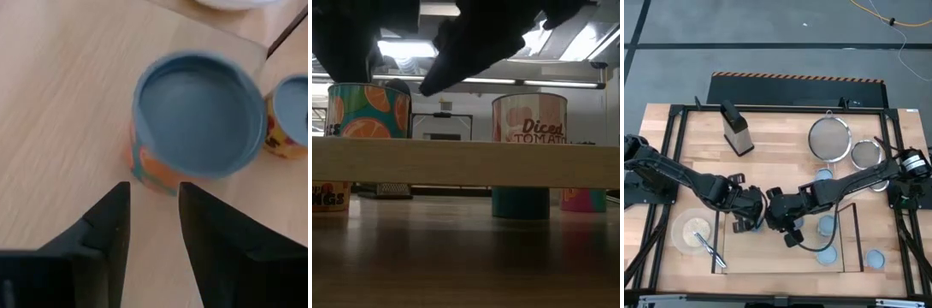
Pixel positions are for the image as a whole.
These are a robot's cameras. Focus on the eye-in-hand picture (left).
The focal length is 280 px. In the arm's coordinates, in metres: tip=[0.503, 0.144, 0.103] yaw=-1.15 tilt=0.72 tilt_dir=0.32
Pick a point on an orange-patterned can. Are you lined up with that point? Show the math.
Orange-patterned can: at (198, 124)
Where the gripper would land if lowered vertically: (137, 220)
Error right in the image ≈ 0.024 m
Error up in the image ≈ 0.039 m
Image right, in the arm's axes = (cos(yaw), sin(yaw)) = (cos(-1.15), sin(-1.15)) = (0.408, -0.913)
Image up, in the arm's axes = (-sin(yaw), cos(yaw)) = (0.913, 0.408)
Move = error right × image right + error up × image up = 0.024 × (0.408, -0.913) + 0.039 × (0.913, 0.408) = (0.045, -0.006) m
Goal = tip + move = (0.503, 0.144) + (0.045, -0.006) = (0.548, 0.138) m
Length of the move = √(0.045² + (-0.006)²) = 0.045 m
Lined up (within 0.02 m)? 0.045 ≥ 0.02, so no
